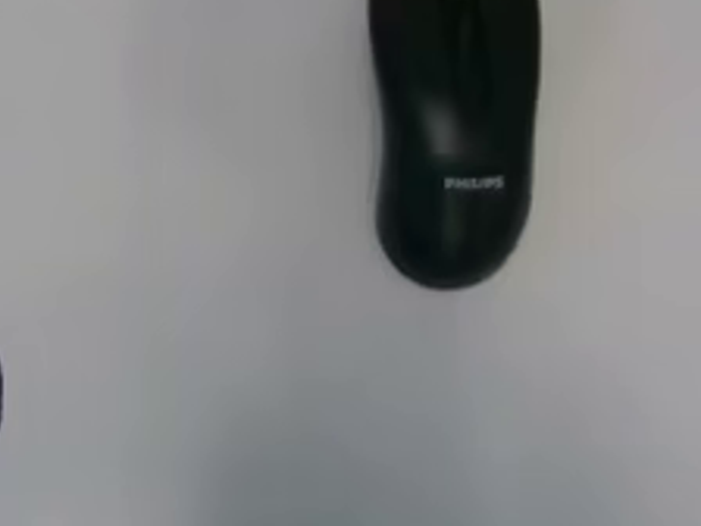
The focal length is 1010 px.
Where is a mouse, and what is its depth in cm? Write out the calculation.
Location: (455, 10)
Endpoints: (383, 126), (533, 126)
Apparent span = 533 - 383 = 150 px
Physical span: about 5.0 cm
Distance from the camera = focal length * physical span / apparent span = 1010 * 5.0 / 150 = 33.7 cm
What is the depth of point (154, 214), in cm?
35.7
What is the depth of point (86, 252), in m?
0.356
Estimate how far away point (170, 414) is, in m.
0.369
